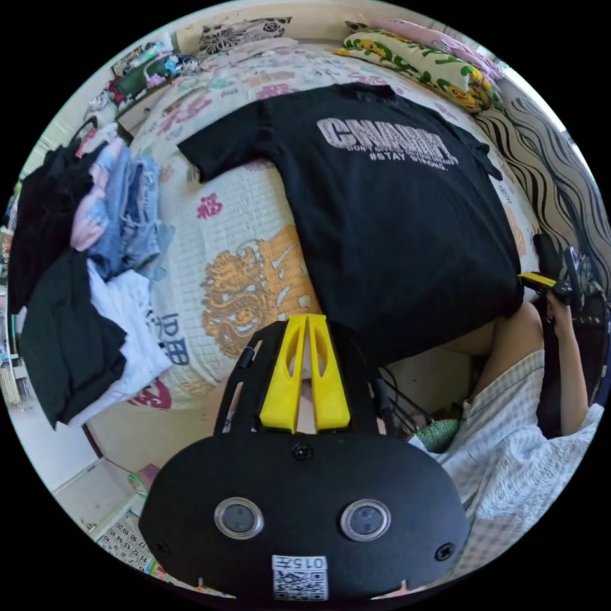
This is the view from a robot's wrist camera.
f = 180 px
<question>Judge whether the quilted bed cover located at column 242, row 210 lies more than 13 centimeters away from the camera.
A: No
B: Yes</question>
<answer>B</answer>
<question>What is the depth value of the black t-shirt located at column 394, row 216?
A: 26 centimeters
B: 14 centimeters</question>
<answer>A</answer>
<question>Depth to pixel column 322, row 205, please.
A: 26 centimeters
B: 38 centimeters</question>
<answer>A</answer>
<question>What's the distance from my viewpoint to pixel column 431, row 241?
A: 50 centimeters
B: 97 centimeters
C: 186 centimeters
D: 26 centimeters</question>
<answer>D</answer>
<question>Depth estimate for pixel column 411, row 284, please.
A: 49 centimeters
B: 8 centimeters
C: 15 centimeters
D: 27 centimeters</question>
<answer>D</answer>
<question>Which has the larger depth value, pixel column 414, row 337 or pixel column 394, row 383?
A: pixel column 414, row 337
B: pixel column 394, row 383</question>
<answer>B</answer>
